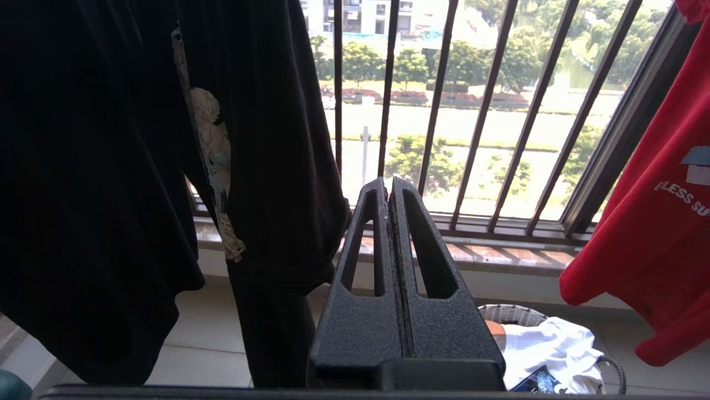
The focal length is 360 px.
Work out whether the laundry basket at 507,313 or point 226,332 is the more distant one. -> Point 226,332
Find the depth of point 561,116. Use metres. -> 1.181 m
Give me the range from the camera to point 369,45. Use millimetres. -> 1051 mm
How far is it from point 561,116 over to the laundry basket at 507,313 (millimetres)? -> 667 mm
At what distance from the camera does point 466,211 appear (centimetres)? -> 143.3 cm
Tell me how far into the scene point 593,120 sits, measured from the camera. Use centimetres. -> 118.9 cm
